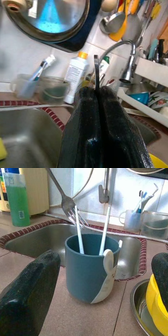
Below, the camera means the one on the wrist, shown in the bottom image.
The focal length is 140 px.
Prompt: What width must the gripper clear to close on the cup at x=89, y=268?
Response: 7.4 centimetres

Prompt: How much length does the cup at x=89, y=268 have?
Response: 11.4 centimetres

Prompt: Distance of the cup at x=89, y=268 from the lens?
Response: 18.6 centimetres

